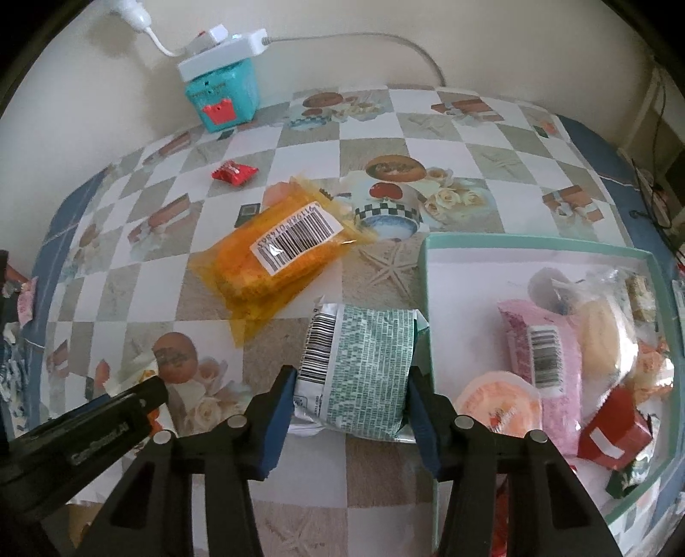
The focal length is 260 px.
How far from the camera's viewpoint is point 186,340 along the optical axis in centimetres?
16.9

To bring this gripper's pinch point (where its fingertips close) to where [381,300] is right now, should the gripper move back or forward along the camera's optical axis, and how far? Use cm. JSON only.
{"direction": "forward", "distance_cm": 3.9}

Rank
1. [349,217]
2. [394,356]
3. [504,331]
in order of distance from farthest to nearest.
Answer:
[349,217] > [504,331] > [394,356]

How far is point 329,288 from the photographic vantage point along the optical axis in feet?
0.57

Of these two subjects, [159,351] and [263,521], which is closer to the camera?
[263,521]

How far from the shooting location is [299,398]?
0.356ft

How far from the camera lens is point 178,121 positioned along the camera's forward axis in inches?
11.35

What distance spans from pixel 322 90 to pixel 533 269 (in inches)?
13.68

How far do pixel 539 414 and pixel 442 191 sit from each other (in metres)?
0.18

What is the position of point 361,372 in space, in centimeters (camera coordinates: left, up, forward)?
(-0.6, -3.0, 11.1)

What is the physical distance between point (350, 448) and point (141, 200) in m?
0.35

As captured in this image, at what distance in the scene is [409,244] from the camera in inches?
7.13

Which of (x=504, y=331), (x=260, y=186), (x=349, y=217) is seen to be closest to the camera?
(x=504, y=331)

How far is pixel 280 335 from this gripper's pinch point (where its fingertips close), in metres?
0.06

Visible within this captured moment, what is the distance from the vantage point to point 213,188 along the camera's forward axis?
223 mm

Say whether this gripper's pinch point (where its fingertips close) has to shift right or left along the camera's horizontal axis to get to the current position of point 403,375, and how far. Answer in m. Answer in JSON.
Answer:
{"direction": "right", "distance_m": 0.023}

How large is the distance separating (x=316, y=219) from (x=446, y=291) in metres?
0.09

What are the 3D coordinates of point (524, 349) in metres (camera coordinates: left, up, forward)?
(-0.096, -0.026, 0.118)

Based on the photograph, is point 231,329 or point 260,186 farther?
point 260,186

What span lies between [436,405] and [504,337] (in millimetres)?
94

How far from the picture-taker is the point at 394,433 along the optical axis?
4.02 inches

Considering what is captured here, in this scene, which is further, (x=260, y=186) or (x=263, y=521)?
(x=260, y=186)

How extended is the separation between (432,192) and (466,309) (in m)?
0.10

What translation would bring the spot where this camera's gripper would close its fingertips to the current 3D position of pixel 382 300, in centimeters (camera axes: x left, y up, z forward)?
(-2.1, 3.7, 3.9)

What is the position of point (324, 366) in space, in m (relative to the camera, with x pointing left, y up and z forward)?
(0.010, -0.029, 0.113)

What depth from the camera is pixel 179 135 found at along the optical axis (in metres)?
0.29

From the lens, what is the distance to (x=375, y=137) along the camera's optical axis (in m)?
0.23
